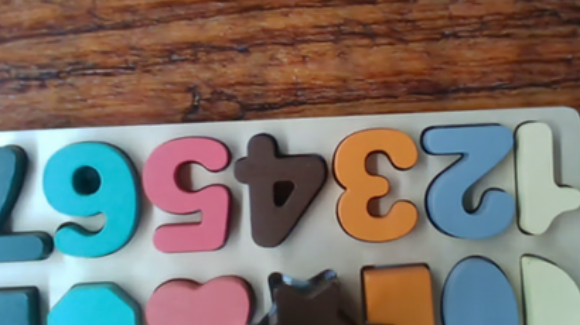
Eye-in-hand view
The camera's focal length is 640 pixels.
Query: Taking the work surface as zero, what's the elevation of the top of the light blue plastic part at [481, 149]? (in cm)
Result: 2.1 centimetres.
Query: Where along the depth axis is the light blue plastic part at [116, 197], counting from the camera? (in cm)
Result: 24.5 centimetres.
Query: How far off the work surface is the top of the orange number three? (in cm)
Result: 2.3 centimetres.
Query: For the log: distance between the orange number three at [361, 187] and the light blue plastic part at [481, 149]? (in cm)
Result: 5.0 centimetres.
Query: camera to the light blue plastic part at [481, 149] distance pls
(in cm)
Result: 25.3 centimetres.
